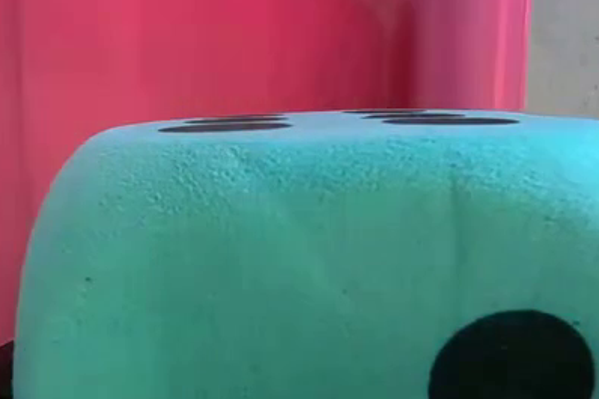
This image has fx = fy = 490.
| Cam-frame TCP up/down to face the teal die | up |
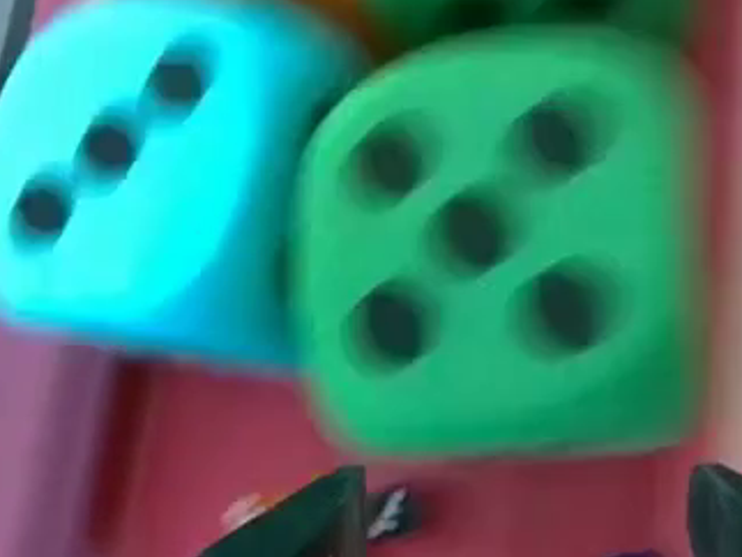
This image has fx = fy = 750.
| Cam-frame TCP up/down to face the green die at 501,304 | up |
